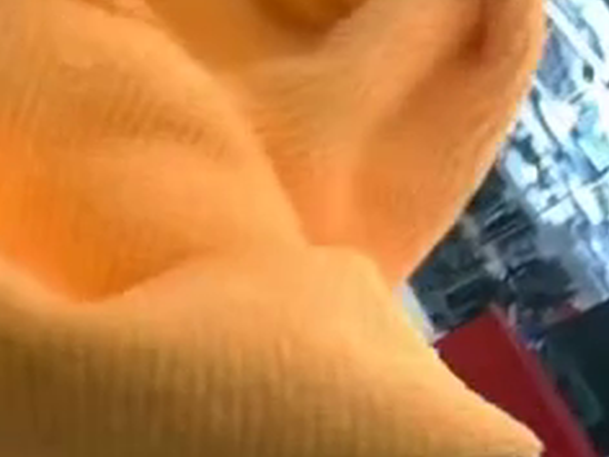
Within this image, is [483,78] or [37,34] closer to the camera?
[37,34]

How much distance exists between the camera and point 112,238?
9.7 cm

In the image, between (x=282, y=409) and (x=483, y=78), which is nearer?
(x=282, y=409)

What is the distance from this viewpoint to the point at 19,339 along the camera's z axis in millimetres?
84

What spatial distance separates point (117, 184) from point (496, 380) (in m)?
2.13

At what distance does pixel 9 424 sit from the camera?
8.6 centimetres

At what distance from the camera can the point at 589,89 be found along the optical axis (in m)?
4.63

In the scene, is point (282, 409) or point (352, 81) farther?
point (352, 81)

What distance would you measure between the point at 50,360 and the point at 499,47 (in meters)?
0.08

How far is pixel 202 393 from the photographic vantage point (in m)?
0.09

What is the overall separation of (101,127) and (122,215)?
12 mm

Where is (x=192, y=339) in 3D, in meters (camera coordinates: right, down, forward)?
(-0.012, 0.011, 0.087)

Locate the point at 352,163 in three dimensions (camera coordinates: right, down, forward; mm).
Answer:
(6, -8, 117)

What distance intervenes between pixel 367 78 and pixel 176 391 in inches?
2.04

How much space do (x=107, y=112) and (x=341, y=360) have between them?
0.134 ft

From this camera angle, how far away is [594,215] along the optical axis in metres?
4.42

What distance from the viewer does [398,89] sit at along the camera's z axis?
0.394 ft

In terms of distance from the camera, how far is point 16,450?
0.09 metres

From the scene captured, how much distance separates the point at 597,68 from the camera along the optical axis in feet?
15.23

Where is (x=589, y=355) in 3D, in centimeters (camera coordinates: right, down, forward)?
(115.3, 54.2, 381.6)

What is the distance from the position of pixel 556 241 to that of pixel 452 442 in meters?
4.49
